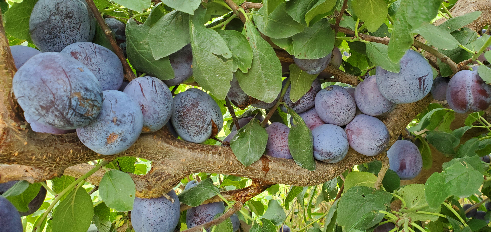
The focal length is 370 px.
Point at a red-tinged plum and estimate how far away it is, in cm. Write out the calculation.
Pixel: (57, 91)
Edges: (16, 72), (99, 110)
Size in pixels = sqrt((99 - 16)^2 + (110 - 72)^2) = 91 px
Actual size ≈ 4.5 cm
Distance from the camera = focal length * actual size / size in pixels = 370 * 4.5 / 91 = 18.3 cm
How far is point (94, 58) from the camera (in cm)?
22.7
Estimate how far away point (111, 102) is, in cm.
20.5
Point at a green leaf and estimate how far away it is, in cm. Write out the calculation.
Pixel: (210, 58)
Edges: (196, 10), (223, 98)
Size in pixels = sqrt((223 - 196)^2 + (98 - 10)^2) = 92 px
Actual size ≈ 5.7 cm
Distance from the camera = focal length * actual size / size in pixels = 370 * 5.7 / 92 = 22.9 cm
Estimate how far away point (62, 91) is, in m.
0.181
